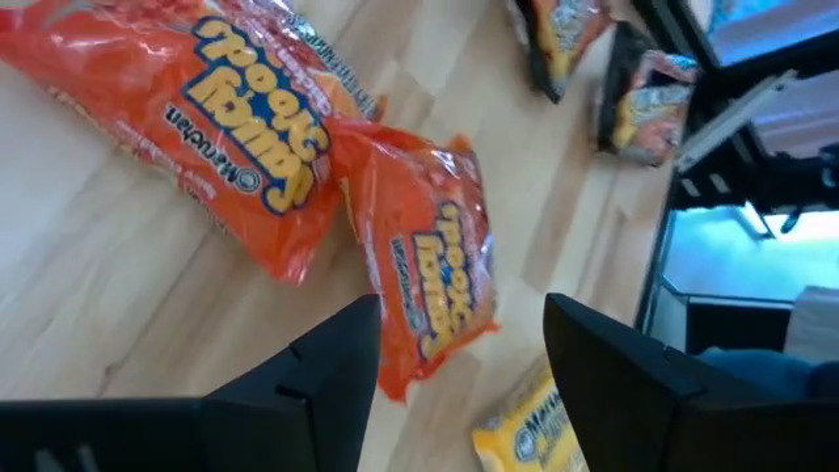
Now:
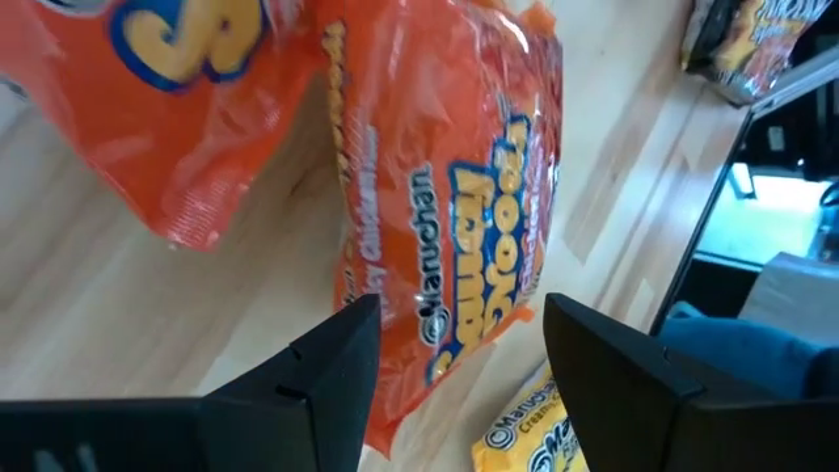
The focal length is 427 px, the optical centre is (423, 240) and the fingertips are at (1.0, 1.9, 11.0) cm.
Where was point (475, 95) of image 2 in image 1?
[418, 196]
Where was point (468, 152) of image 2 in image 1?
[420, 225]
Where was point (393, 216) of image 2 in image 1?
[384, 263]
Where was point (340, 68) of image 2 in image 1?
[349, 196]
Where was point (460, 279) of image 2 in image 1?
[427, 294]
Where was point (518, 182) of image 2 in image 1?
[458, 237]
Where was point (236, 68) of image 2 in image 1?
[303, 202]
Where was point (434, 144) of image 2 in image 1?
[400, 224]
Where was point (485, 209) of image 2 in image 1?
[439, 254]
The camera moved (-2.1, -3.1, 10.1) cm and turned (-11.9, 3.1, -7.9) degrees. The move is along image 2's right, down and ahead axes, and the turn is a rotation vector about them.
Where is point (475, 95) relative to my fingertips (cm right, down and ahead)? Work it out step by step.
In image 1: (418, 196)
Lens distortion: small
Corrected for the turn = (418, 196) rotated by (11.9, -3.1, 7.9) degrees = (407, 101)
Disparity in x = 407 - 475 = -68 px
Pixels from centre = 407 - 423 = -16 px
Depth = (focal length · move right - pixels from centre · move ahead) / disparity = (427 · (-2.1) - (-16) · 10.1) / (-68) = (-896.7 - (-161.6)) / (-68) = -735.1 / (-68) = 10.8 cm
Right of the camera = (x - centre x) · depth / focal length = (475 - 423) · 10.8 / 427 = 1.3 cm
Down from the camera = (y - centre y) · depth / focal length = (95 - 240) · 10.8 / 427 = -3.7 cm
From the fingertips = (right, down, depth) - fingertips = (1.3, -3.7, 10.8) - (1.0, 1.9, 11.0) = (0.3, -5.6, -0.2) cm
Between the fingers? no
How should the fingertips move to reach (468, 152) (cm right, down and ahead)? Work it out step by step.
In image 1: (420, 225)
Lens distortion: small
Corrected for the turn = (420, 225) rotated by (11.9, -3.1, 7.9) degrees = (405, 132)
Disparity in x = 405 - 468 = -63 px
Pixels from centre = 405 - 423 = -18 px
Depth = (focal length · move right - pixels from centre · move ahead) / disparity = (427 · (-2.1) - (-18) · 10.1) / (-63) = (-896.7 - (-181.8)) / (-63) = -714.9 / (-63) = 11.3 cm
Right of the camera = (x - centre x) · depth / focal length = (468 - 423) · 11.3 / 427 = 1.2 cm
Down from the camera = (y - centre y) · depth / focal length = (152 - 240) · 11.3 / 427 = -2.3 cm
From the fingertips = (right, down, depth) - fingertips = (1.2, -2.3, 11.3) - (1.0, 1.9, 11.0) = (0.2, -4.2, 0.3) cm
Between the fingers? no
